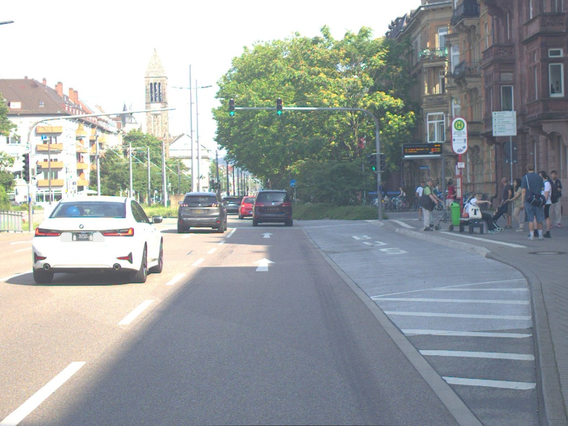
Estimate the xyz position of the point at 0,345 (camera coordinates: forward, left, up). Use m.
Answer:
(11.90, 2.76, -1.28)

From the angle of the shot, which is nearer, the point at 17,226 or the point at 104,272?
the point at 104,272

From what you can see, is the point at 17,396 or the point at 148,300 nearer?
the point at 17,396

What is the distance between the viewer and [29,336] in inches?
494

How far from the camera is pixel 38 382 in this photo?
31.6 ft

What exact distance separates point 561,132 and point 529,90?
25.8 feet

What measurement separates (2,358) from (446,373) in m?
4.04

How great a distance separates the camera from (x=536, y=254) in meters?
23.9

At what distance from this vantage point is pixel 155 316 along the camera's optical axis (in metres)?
14.7

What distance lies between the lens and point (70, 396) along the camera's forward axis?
29.5ft

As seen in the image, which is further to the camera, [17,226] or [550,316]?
[17,226]

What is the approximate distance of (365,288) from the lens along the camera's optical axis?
741 inches

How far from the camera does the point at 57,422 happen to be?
26.1 ft

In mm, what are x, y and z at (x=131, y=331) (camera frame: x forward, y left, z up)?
(12952, 1618, -1256)

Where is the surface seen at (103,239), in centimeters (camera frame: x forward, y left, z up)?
(1867, 277, -41)

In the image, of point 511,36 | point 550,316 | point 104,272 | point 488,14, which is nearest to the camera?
point 550,316

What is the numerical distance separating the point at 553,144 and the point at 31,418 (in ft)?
172

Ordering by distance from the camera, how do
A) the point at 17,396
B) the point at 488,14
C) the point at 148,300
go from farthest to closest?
the point at 488,14
the point at 148,300
the point at 17,396

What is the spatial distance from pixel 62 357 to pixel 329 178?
5826 cm

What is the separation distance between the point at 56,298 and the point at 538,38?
40.3 m

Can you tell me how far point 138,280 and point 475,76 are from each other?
187ft

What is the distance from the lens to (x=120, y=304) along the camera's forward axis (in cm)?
1613

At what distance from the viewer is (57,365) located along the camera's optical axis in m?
10.5
